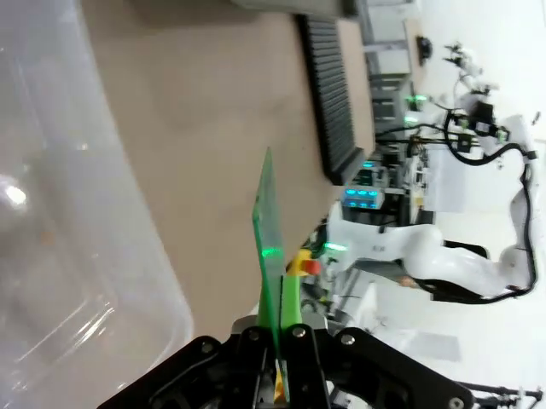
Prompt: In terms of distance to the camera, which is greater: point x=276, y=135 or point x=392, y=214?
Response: Point x=392, y=214.

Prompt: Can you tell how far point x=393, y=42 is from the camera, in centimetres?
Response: Approximately 204.9 cm.

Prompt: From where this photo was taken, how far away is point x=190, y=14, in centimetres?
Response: Approximately 32.7 cm.

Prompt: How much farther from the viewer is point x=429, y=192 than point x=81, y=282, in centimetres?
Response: Approximately 218.6 cm.

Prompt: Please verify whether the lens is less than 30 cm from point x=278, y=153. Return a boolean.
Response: False

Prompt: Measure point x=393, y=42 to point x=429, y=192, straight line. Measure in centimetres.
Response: Approximately 129.2 cm.

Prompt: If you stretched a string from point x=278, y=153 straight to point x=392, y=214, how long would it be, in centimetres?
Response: Approximately 286.2 cm.

